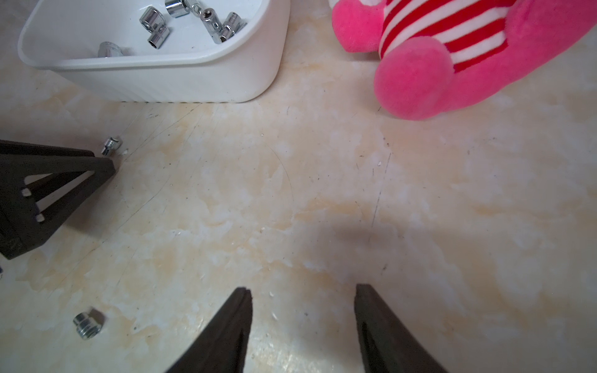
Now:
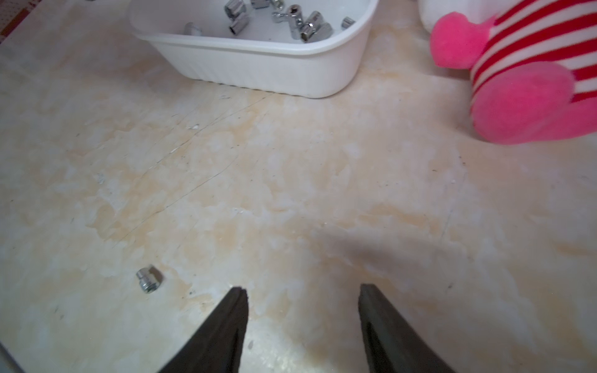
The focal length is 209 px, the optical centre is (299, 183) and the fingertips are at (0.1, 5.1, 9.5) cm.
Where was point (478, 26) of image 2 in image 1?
[374, 8]
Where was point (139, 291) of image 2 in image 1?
[79, 338]
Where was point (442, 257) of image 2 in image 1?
[375, 240]
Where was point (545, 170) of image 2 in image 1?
[460, 138]
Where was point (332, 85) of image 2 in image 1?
[254, 86]
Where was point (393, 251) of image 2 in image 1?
[330, 243]
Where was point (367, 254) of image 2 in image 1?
[305, 251]
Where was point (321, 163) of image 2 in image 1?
[254, 168]
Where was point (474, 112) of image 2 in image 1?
[375, 94]
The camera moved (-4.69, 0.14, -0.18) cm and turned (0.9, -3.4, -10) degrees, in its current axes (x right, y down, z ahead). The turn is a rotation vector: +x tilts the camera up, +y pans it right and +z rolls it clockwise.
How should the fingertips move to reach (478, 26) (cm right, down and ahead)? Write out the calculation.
Same point in image 1: (374, 8)
Lens distortion: small
Without the rotation = (374, 8) rotated by (-0.9, 3.4, 10) degrees = (417, 26)
Disparity in x = 417 - 478 = -61 px
Pixels from centre = 417 - 299 = 118 px
Depth = (focal length * move right - pixels from centre * move ahead) / disparity = (209 * (-4.69) - 118 * (-0.18)) / (-61) = (-980.21 - (-21.24)) / (-61) = -958.97 / (-61) = 15.7 cm
Right of the camera ~ 13.5 cm
Down from the camera ~ -11.0 cm
From the fingertips = (right, down, depth) - fingertips = (13.5, -11.0, 15.7) - (0.1, 5.1, 9.5) = (13.4, -16.1, 6.2) cm
Between the fingers? no
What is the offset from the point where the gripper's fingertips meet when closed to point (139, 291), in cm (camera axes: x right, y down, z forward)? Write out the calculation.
Same point in image 1: (79, 338)
Lens distortion: small
Without the rotation = (79, 338) rotated by (-0.9, 3.4, 10) degrees = (80, 296)
Disparity in x = 80 - 139 = -59 px
Pixels from centre = 80 - 299 = -219 px
Depth = (focal length * move right - pixels from centre * move ahead) / disparity = (209 * (-4.69) - (-219) * (-0.18)) / (-59) = (-980.21 - 39.42) / (-59) = -1019.63 / (-59) = 17.3 cm
Right of the camera ~ -13.3 cm
Down from the camera ~ 8.3 cm
From the fingertips = (right, down, depth) - fingertips = (-13.3, 8.3, 17.3) - (0.1, 5.1, 9.5) = (-13.4, 3.2, 7.8) cm
Between the fingers? no
